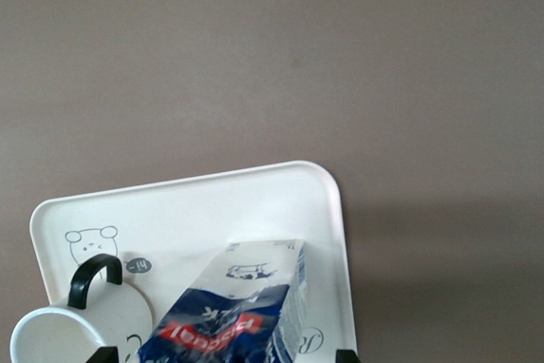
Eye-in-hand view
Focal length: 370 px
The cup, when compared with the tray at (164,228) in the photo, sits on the left.
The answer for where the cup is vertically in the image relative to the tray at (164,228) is down.
